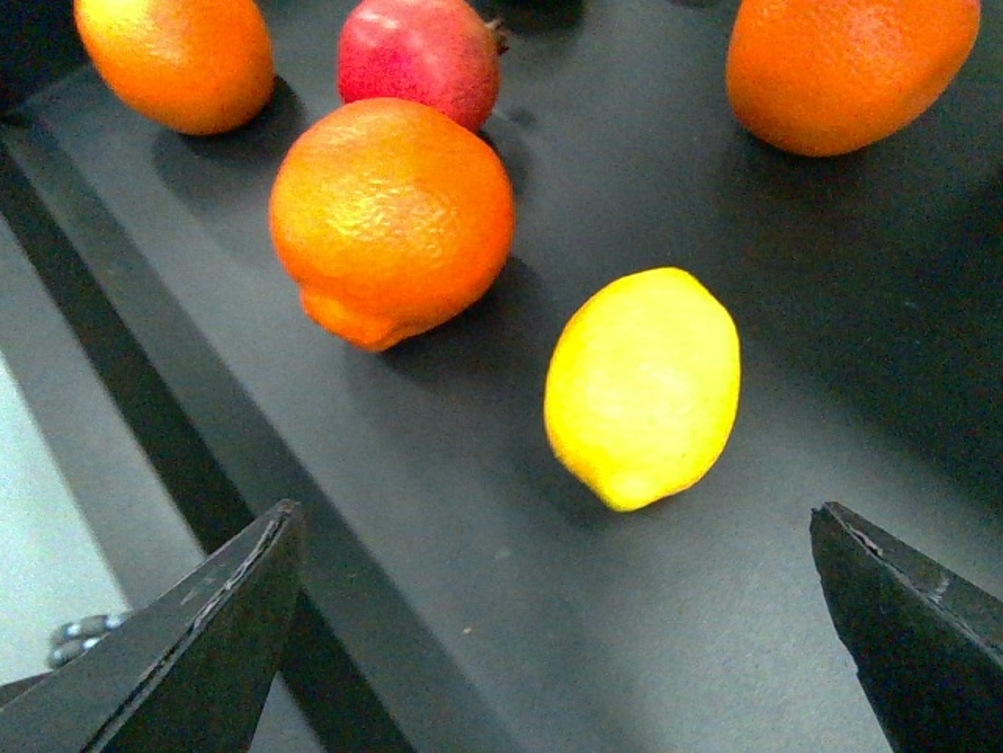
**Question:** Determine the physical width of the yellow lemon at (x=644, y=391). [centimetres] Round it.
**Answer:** That'd be about 8 cm.

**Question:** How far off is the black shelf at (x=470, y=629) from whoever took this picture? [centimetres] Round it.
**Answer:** Estimated at 22 cm.

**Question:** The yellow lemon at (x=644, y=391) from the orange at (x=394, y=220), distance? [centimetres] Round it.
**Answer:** Around 10 cm, point to point.

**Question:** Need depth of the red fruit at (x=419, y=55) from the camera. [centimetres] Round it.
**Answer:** 29 cm or so.

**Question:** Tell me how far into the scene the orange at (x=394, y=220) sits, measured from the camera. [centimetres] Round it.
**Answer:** Maybe 22 cm.

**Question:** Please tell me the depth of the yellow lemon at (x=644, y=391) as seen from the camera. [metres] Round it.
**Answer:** Close to 0.19 m.

